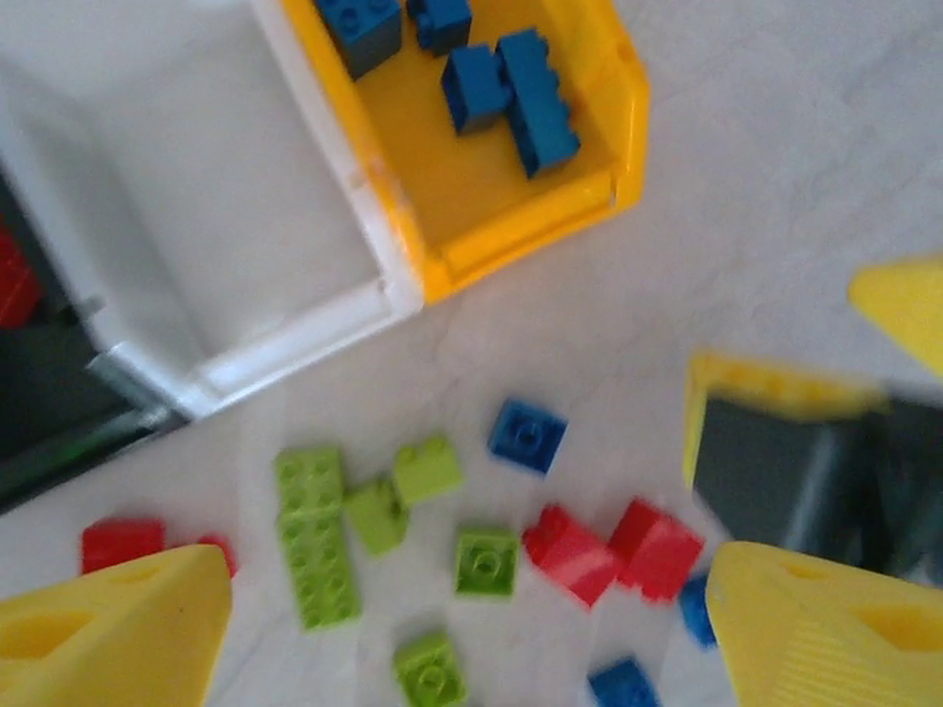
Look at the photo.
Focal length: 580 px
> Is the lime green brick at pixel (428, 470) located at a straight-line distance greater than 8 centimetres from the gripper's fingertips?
Yes
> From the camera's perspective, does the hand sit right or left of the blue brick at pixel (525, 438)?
Left
